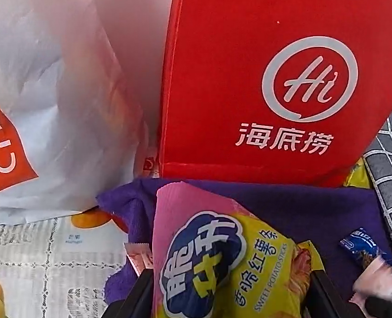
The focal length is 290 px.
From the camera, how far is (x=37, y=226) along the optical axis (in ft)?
0.82

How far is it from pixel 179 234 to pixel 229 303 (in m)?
0.03

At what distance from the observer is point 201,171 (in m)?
0.28

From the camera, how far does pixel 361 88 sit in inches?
8.55

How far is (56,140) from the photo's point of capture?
0.18m

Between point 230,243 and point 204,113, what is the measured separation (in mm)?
163

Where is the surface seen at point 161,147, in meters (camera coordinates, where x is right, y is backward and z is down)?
(-0.031, -0.256, -0.010)

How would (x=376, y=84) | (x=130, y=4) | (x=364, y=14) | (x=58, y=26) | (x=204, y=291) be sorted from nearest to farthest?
(x=204, y=291), (x=58, y=26), (x=364, y=14), (x=376, y=84), (x=130, y=4)

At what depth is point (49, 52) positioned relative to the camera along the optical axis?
14.3 centimetres

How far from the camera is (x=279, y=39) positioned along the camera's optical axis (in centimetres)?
18.5

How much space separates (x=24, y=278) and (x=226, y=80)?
24.0cm

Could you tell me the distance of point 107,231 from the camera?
0.847 ft

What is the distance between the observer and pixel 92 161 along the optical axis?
0.738ft

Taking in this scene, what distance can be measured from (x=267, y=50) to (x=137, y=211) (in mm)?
166

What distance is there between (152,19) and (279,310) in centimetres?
28.0

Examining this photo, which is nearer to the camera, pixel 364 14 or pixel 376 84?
pixel 364 14

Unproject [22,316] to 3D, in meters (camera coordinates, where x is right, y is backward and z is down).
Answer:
(-0.154, -0.183, 0.124)

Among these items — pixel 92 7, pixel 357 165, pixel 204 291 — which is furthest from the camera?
pixel 357 165

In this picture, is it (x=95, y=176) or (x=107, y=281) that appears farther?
(x=95, y=176)

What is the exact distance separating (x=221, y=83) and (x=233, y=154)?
0.258 ft

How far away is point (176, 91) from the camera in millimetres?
213

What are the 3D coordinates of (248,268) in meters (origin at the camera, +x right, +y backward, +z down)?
(0.015, -0.076, 0.031)

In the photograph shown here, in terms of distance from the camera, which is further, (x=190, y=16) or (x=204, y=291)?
(x=190, y=16)
